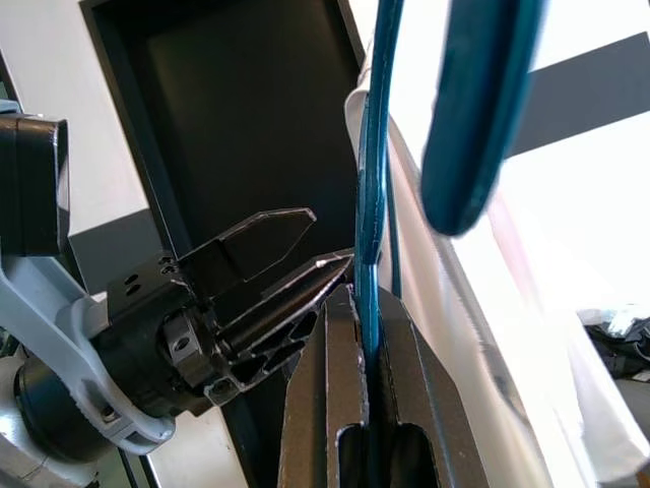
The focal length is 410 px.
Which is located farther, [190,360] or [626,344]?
[626,344]

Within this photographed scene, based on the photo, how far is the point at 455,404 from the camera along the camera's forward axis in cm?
6.8

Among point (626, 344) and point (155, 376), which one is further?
point (626, 344)

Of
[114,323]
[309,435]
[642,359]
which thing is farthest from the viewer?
[642,359]

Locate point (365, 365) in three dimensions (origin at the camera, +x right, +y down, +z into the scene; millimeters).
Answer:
(7, 23, 75)

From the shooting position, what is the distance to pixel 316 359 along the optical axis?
0.074 metres

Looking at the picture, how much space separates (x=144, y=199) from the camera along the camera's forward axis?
1105 millimetres

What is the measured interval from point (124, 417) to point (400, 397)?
0.132 metres

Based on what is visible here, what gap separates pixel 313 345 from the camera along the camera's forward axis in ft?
0.255

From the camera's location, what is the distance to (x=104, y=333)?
0.152m

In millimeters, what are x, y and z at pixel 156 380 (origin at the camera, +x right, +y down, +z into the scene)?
(-67, 55, 156)

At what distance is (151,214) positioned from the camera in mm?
1100

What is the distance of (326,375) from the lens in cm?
7.1

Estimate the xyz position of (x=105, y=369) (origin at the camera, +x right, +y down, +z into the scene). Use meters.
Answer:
(-0.084, 0.049, 0.150)

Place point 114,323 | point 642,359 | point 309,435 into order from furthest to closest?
point 642,359 > point 114,323 > point 309,435

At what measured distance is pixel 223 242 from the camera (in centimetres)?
20.5

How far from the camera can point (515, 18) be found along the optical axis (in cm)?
6.7

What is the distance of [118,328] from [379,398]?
0.123 meters

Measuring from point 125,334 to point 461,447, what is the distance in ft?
0.445

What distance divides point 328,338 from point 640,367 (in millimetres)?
1206

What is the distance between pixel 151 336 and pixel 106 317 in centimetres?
1.9

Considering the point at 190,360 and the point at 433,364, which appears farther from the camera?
the point at 190,360

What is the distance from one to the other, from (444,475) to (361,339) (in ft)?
0.088
